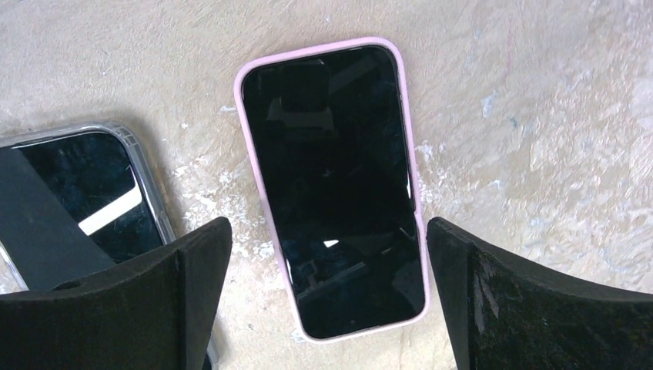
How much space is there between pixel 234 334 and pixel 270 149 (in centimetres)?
11.2

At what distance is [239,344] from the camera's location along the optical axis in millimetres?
194

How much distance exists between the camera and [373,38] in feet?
0.486

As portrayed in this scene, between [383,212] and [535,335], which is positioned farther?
[383,212]

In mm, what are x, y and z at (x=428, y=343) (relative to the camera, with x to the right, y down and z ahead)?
(60, 96, 208)

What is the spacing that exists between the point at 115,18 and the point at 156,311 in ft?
0.411

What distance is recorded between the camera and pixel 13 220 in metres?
0.149

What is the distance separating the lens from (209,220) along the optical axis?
0.555ft

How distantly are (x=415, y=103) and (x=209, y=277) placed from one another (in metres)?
0.121

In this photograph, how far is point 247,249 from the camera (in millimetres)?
177

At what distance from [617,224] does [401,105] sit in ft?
0.514

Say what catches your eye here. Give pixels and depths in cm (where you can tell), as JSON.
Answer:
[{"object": "pink case", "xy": [336, 185], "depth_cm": 16.3}, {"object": "clear-cased phone", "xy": [85, 200]}]

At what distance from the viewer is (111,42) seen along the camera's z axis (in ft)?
0.465

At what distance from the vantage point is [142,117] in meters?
0.152

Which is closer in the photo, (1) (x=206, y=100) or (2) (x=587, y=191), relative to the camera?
(1) (x=206, y=100)

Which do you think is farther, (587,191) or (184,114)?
(587,191)

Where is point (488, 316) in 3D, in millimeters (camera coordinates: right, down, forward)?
(44, 35, 93)

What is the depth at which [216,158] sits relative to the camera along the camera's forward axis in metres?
0.161
